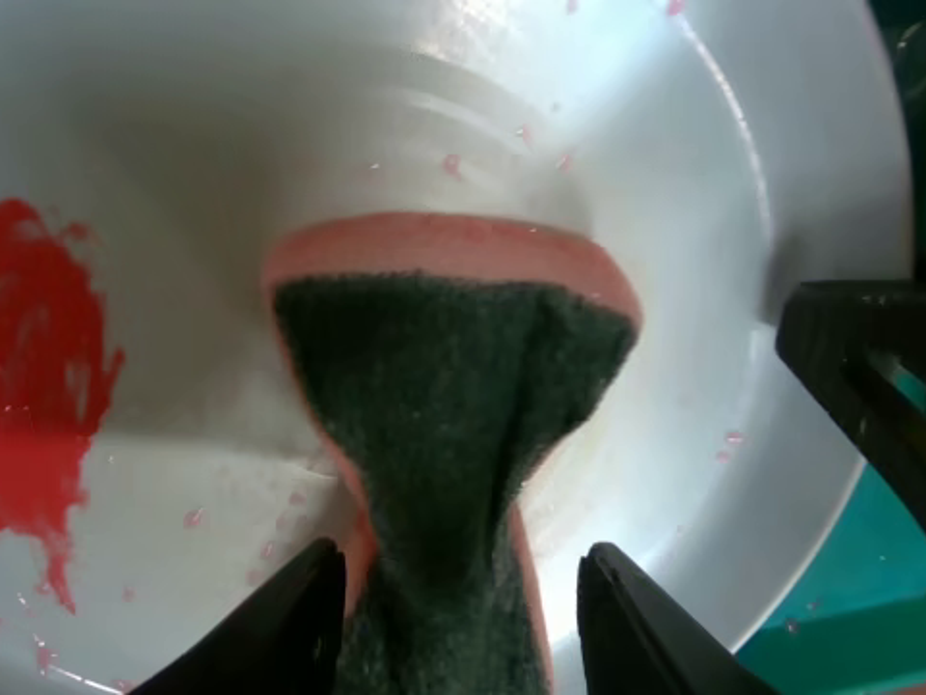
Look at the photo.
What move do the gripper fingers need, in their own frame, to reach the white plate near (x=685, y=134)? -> right: 3.7 centimetres, up: 5.9 centimetres, forward: 3.7 centimetres
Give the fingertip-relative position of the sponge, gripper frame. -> right: 0.0 centimetres, up: 4.4 centimetres, back: 0.5 centimetres
